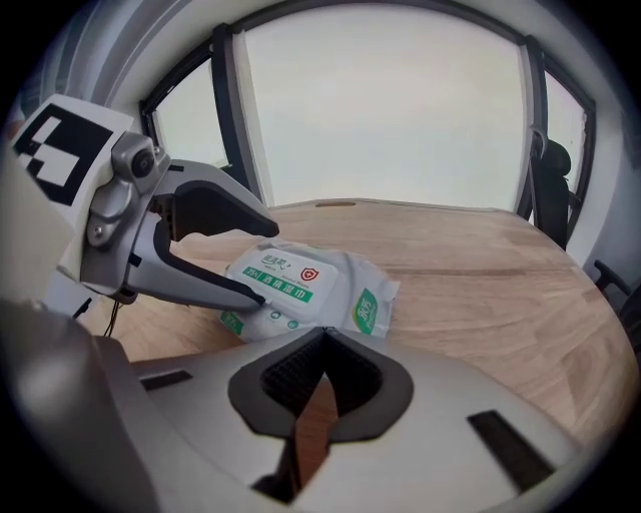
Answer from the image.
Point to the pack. (310, 286)
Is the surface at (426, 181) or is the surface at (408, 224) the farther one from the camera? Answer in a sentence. Of the surface at (426, 181) and the surface at (408, 224), the camera is farther from the surface at (426, 181).
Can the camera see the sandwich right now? No
